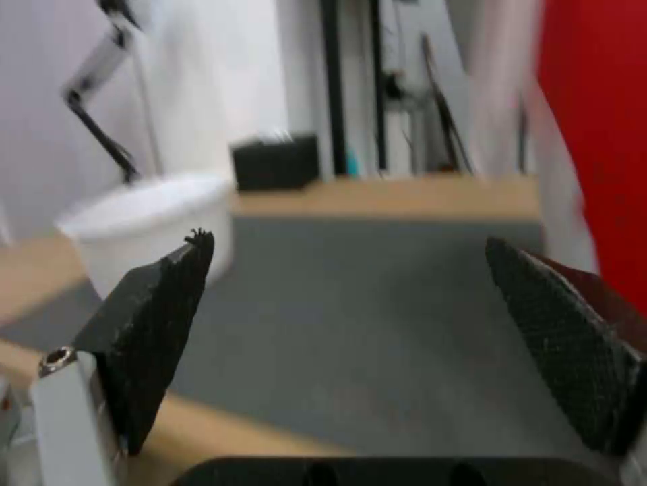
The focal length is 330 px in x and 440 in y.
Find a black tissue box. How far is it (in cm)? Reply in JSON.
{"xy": [286, 164], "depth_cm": 79.8}
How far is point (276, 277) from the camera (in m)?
0.462
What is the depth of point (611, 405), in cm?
7.1
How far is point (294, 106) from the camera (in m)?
0.938
